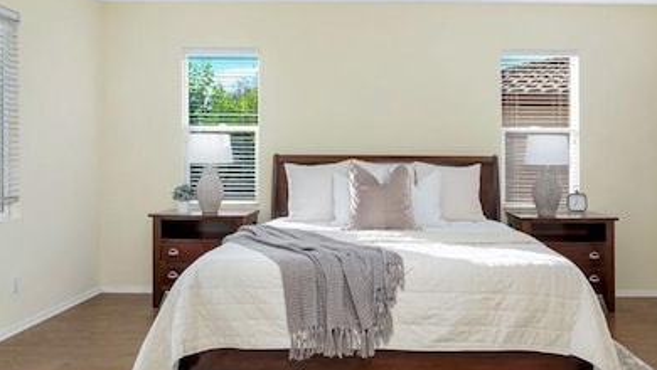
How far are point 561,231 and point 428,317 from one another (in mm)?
2595

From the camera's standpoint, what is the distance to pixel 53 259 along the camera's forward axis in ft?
15.2

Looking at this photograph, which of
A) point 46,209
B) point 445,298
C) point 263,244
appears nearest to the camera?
point 445,298

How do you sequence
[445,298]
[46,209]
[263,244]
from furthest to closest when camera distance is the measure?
[46,209], [263,244], [445,298]

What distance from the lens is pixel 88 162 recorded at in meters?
5.11

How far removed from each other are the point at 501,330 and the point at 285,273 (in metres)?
1.01

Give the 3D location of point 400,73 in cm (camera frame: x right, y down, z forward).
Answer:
(64, -99, 505)

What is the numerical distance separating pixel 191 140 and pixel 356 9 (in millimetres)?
1829

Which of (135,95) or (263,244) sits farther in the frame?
(135,95)

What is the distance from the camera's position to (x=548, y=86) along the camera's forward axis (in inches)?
199

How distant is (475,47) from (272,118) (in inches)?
75.3

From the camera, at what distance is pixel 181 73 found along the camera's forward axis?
5226 millimetres

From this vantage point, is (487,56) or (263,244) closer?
(263,244)

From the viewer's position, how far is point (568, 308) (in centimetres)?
258

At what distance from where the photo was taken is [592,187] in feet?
16.3

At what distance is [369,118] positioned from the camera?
16.7 ft

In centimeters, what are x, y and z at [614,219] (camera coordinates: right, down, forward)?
(225, 27, 442)

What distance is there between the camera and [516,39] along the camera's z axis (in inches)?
196

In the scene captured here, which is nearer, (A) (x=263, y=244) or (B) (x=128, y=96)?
(A) (x=263, y=244)

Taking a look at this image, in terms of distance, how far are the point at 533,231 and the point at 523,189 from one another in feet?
1.82

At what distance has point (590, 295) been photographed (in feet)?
8.48

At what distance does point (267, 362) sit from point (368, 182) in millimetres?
1794

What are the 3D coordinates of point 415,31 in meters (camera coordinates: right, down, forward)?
(0.77, -1.37, 5.02)
